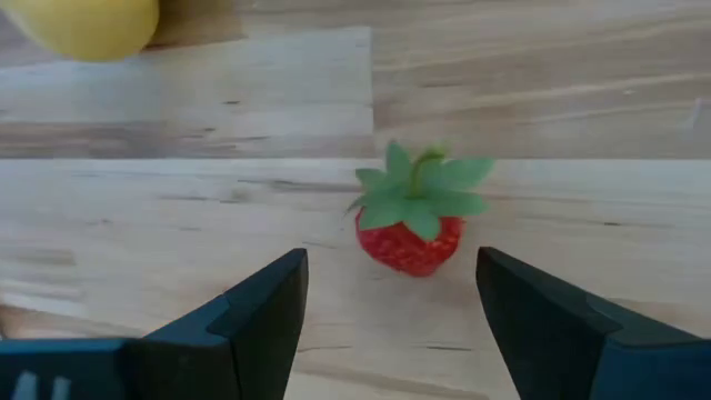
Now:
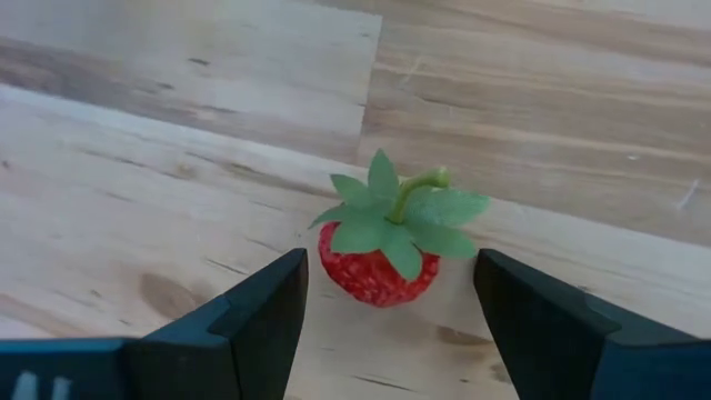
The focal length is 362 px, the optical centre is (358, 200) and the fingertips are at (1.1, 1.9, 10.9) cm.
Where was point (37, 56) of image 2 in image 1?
[112, 130]
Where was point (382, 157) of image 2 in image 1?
[395, 145]
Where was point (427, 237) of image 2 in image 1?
[442, 204]
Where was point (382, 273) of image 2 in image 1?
[410, 243]
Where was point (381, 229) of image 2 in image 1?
[401, 205]
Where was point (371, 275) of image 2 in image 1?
[401, 246]
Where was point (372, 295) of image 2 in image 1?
[407, 263]
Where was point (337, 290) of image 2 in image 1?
[379, 268]
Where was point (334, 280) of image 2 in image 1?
[373, 258]
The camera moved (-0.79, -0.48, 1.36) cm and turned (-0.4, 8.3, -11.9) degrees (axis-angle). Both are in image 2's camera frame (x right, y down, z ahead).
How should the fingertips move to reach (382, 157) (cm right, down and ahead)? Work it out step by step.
Match in image 1: (395, 145)
Lens distortion: small
Corrected for the turn = (395, 145) rotated by (0.4, -8.3, 11.9) degrees = (354, 146)
Shift in x = 354 − 382 = -28 px
Pixels from centre = 354 − 358 = -4 px
Depth = (focal length × move right − pixels from centre × move ahead) ÷ shift = (362 × (-0.79) − (-4) × 1.36) ÷ (-28) = (-285.98 − (-5.44)) ÷ (-28) = -280.54 ÷ (-28) = 10.0 cm
Right of the camera = (x − centre x) × depth ÷ focal length = (382 − 358) × 10.0 ÷ 362 = 0.7 cm
Down from the camera = (y − centre y) × depth ÷ focal length = (157 − 200) × 10.0 ÷ 362 = -1.2 cm
Offset = (right, down, depth) − fingertips = (0.7, -1.2, 10.0) − (1.1, 1.9, 10.9) = (-0.4, -3.1, -0.9) cm
Between the fingers? no
